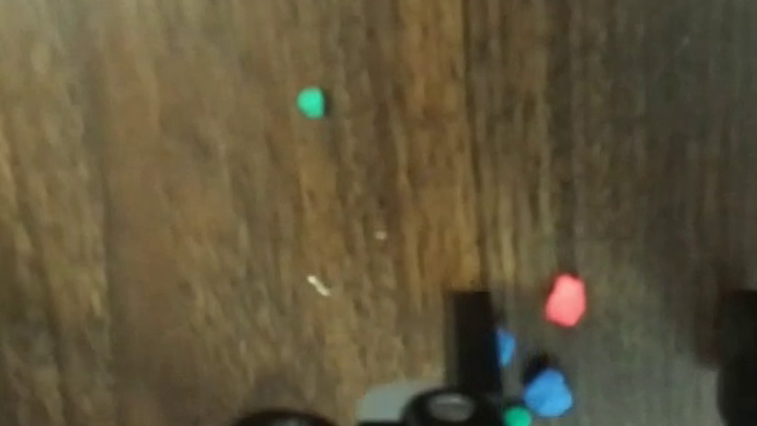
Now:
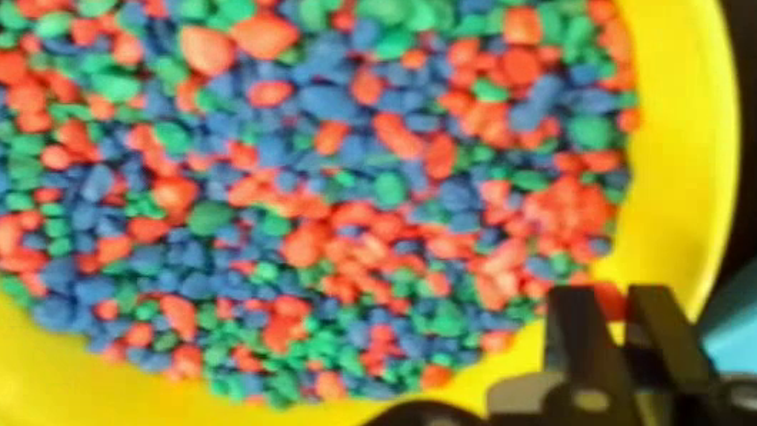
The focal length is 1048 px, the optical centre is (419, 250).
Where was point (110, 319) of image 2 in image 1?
out of view
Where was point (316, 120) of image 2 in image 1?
out of view
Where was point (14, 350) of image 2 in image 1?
out of view
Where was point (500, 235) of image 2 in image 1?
out of view
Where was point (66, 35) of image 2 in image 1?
out of view
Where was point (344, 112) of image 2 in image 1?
out of view
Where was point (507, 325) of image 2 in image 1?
out of view
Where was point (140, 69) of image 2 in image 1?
out of view
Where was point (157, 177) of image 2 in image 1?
out of view
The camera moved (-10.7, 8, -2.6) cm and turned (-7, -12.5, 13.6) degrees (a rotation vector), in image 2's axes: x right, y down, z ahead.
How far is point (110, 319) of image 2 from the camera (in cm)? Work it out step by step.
Match in image 1: out of view, so can't triangulate
Depth by eye ≈ 23.9 cm
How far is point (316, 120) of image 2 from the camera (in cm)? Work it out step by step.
Match in image 1: out of view, so can't triangulate
Depth by eye ≈ 20.3 cm
